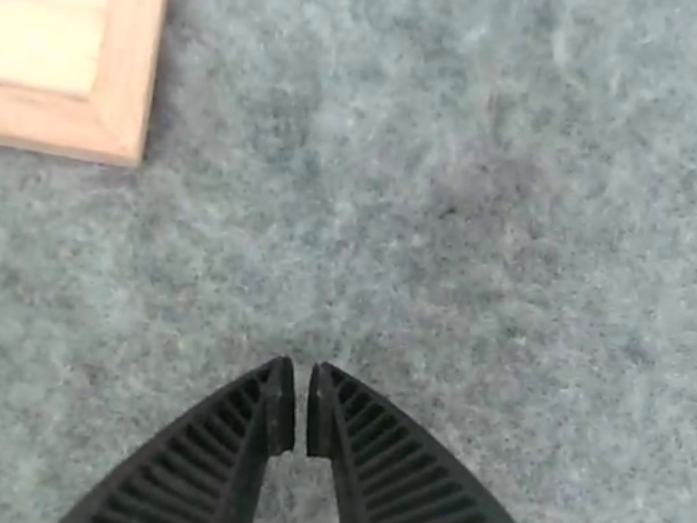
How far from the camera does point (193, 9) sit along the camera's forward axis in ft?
0.438

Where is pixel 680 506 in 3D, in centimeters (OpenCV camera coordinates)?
(8.7, 6.4, 16.3)

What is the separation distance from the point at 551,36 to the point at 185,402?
0.126 m

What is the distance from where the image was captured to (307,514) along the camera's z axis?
13.4 cm

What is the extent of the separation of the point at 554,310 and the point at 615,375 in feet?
0.080

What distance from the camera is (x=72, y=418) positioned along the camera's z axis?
0.123 meters

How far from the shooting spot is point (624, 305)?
161 millimetres

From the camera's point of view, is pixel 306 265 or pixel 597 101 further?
pixel 597 101

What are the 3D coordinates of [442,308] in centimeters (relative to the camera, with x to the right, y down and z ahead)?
(2.3, 1.1, 14.7)

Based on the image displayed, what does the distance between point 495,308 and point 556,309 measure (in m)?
0.017

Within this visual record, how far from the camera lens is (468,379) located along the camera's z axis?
148mm

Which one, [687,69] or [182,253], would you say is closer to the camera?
[182,253]

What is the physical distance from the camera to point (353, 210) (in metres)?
0.141

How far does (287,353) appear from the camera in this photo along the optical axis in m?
0.136

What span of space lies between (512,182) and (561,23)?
4.3 centimetres

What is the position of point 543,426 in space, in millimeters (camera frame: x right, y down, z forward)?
(49, 41, 154)

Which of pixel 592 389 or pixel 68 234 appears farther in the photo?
pixel 592 389

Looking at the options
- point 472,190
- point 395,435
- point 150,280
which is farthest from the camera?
point 472,190

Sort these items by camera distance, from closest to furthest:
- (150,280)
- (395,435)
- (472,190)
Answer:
(395,435) < (150,280) < (472,190)

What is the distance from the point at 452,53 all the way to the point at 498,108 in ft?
0.057

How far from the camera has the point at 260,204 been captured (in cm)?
13.5

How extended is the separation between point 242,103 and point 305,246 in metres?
0.035

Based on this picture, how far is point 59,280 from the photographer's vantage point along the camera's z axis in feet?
0.404
